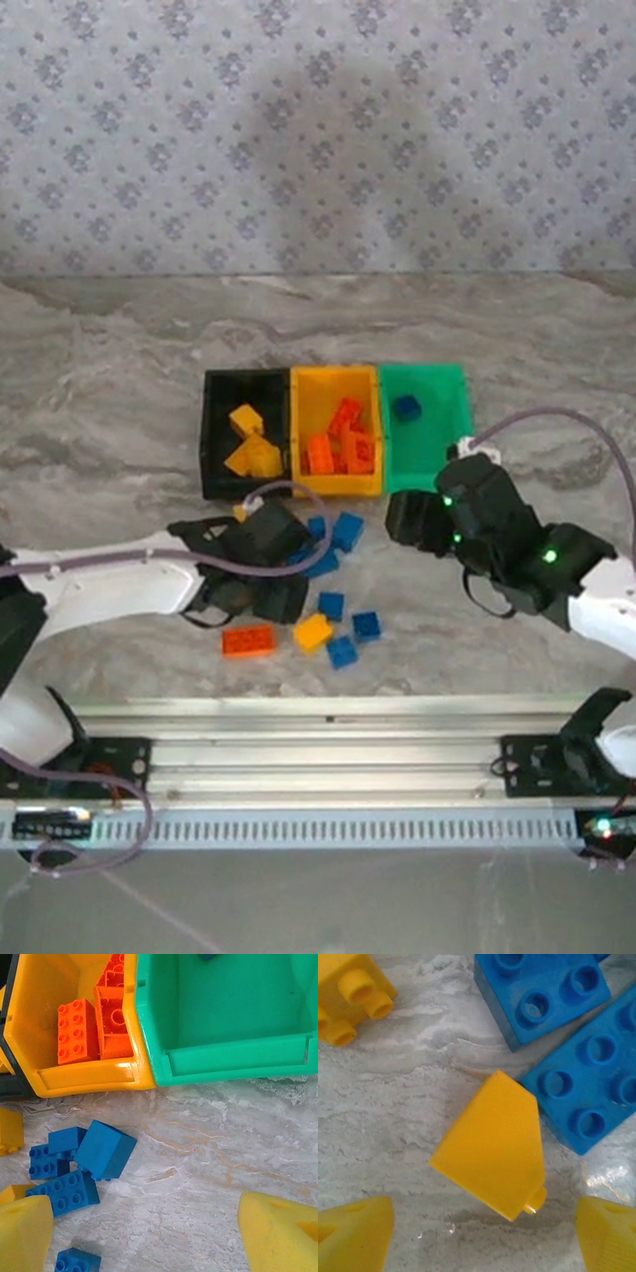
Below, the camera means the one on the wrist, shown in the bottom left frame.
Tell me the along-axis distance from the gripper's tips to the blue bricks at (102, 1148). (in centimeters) about 11.7 cm
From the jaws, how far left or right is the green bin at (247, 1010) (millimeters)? right: 90 mm
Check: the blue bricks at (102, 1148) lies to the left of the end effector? yes
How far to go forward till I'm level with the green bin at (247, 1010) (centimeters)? about 17.8 cm
